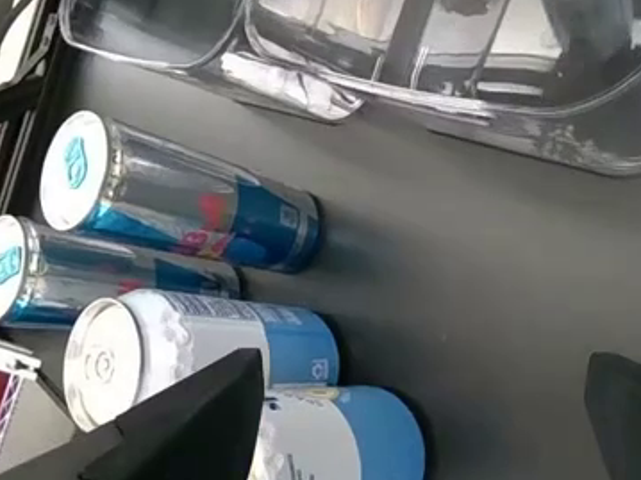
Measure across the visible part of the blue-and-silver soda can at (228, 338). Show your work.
Physical span: about 12.6 cm
Edges: (62, 368), (324, 321)
Span in the image = sqrt((324 - 62)^2 + (368 - 321)^2) = 266 px
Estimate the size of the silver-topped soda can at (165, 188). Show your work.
Physical span: about 14.1 cm
Edges: (43, 164), (320, 220)
Span in the image = sqrt((320 - 43)^2 + (220 - 164)^2) = 283 px
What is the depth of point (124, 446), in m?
0.067
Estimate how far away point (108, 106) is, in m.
0.509
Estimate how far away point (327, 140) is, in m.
0.348
